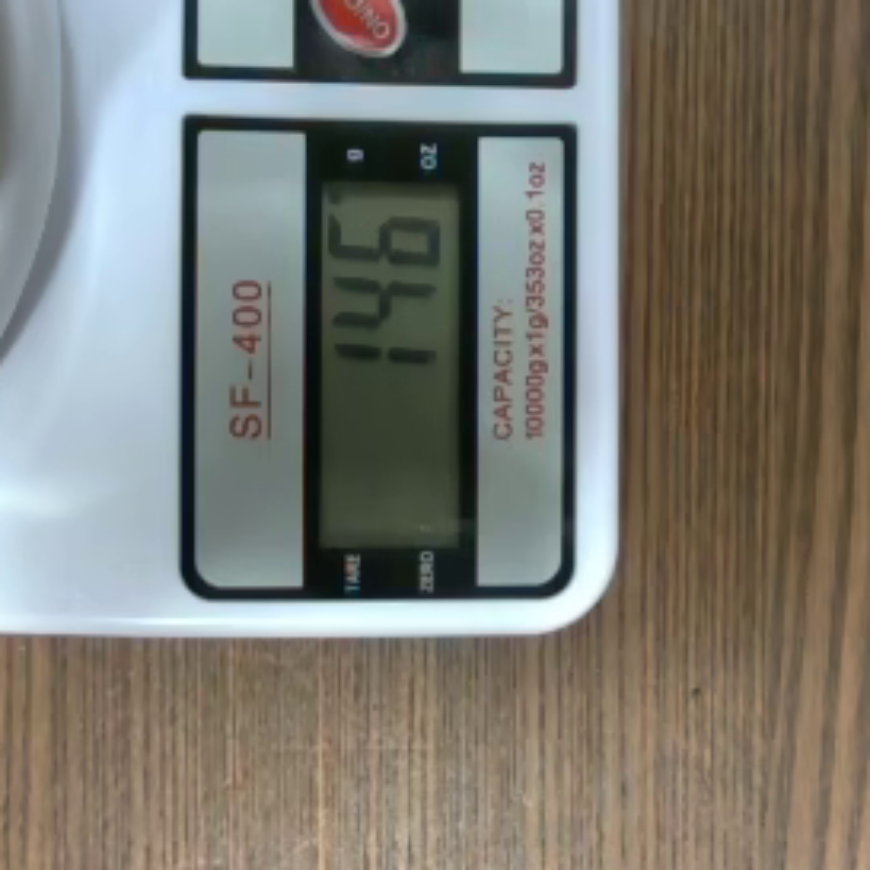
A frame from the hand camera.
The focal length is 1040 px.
Were the photo printed and hung upside down on a wall, which of the grey display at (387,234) or the red button at (358,11) would be seen nearer the floor? -> the red button
After spinning the image half a turn, is the scale at (202,399) on the left-hand side? -> no
Treating the picture as a map oriented with north at the top, which is further south: the grey display or the red button at (358,11)? -> the grey display
